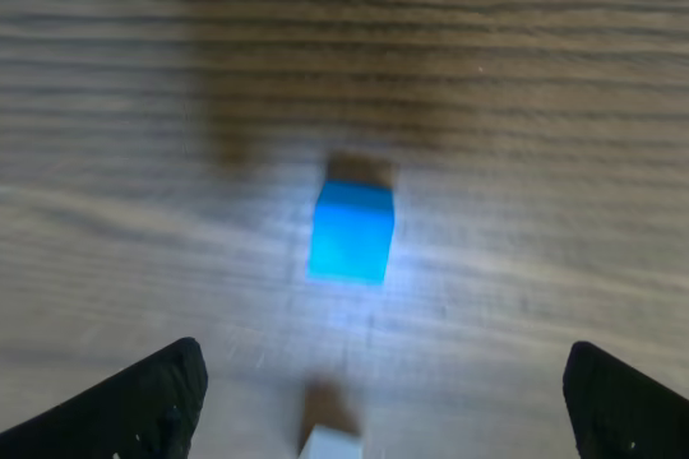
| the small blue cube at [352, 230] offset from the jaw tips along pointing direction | 2.0 inches |
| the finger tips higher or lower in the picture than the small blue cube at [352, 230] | lower |
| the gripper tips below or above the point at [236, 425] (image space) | above |
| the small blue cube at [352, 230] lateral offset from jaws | left 0.5 inches |
